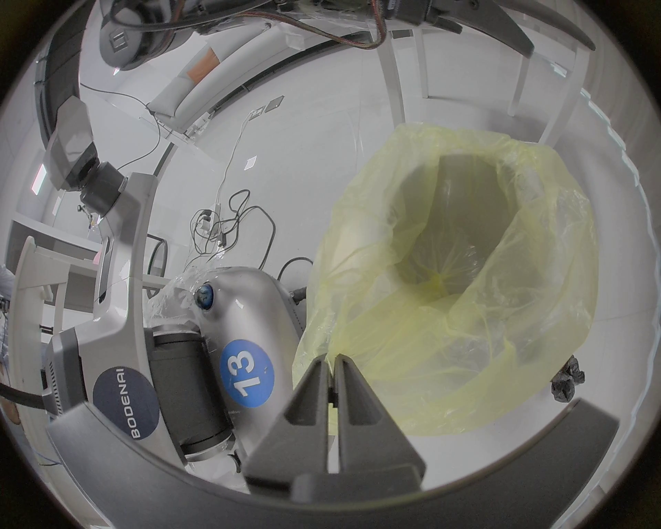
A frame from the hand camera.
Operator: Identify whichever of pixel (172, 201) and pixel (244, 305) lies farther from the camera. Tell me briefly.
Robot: Pixel (172, 201), I'd say.
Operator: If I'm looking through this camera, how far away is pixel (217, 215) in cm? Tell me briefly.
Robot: Approximately 75.7 cm.
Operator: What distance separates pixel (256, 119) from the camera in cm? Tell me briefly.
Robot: It's 93.0 cm away.
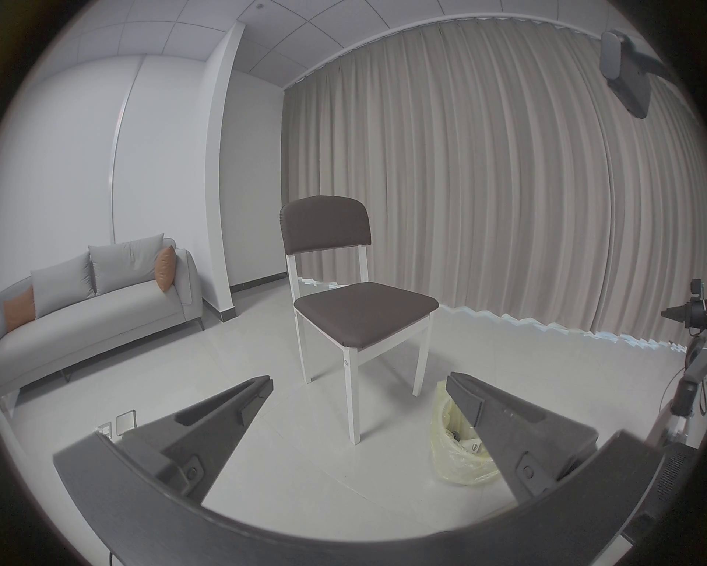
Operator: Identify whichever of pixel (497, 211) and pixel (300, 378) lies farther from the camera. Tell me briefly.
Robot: Pixel (497, 211), I'd say.
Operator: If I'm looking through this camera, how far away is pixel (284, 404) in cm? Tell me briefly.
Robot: Approximately 69.0 cm.
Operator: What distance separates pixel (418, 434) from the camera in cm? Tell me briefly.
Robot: It's 54.8 cm away.
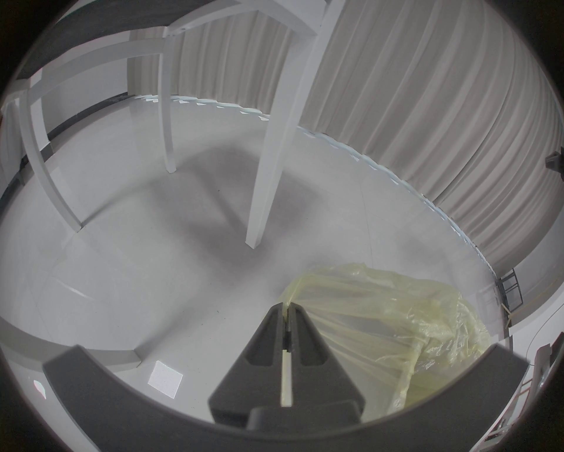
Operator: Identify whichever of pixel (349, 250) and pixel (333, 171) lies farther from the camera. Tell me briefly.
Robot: Pixel (333, 171), I'd say.
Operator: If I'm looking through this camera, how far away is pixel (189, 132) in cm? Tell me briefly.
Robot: Approximately 59.0 cm.
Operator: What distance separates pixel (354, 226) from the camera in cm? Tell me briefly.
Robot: It's 49.0 cm away.
